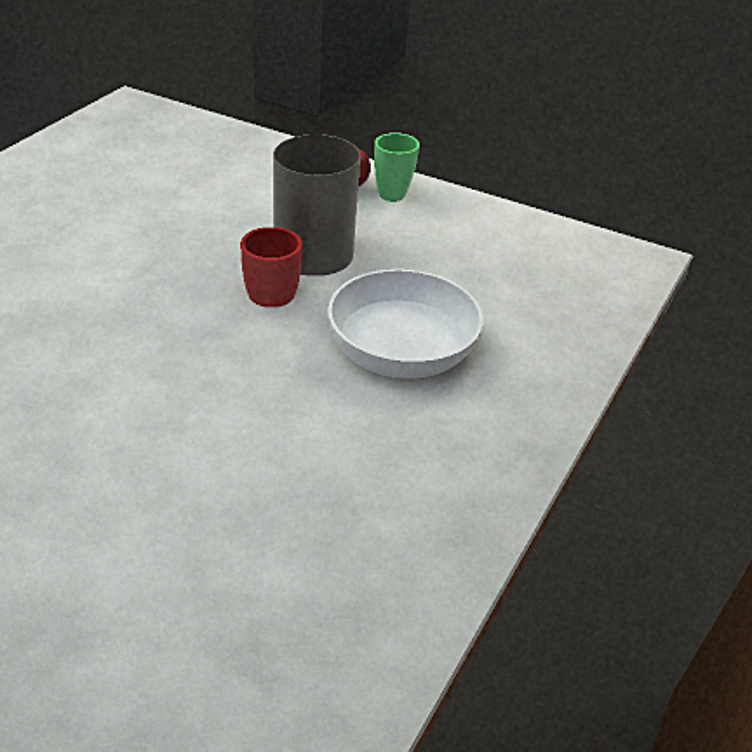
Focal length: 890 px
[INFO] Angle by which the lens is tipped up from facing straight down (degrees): 50
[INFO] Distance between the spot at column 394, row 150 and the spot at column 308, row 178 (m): 0.212
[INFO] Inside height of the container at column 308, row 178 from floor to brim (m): 0.103
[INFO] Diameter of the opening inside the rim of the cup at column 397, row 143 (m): 0.042
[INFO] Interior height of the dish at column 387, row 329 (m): 0.026
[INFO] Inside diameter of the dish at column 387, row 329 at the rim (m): 0.129
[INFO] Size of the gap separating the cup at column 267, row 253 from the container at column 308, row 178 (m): 0.013
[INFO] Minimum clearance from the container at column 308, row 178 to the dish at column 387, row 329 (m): 0.050
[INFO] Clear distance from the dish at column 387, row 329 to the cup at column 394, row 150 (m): 0.166
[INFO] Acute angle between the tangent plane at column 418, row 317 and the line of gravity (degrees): 90
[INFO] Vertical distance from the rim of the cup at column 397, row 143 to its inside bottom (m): 0.058
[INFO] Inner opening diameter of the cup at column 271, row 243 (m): 0.049
